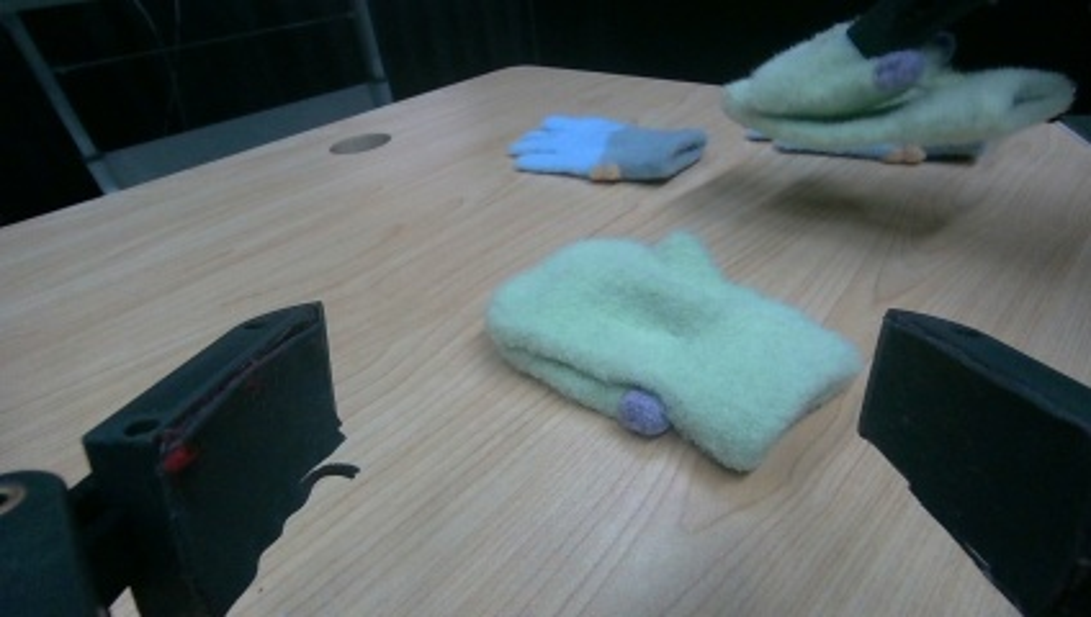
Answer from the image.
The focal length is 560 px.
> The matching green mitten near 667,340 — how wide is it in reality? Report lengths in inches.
Probably around 4.1 in.
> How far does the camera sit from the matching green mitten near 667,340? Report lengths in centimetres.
Around 17.7 cm.
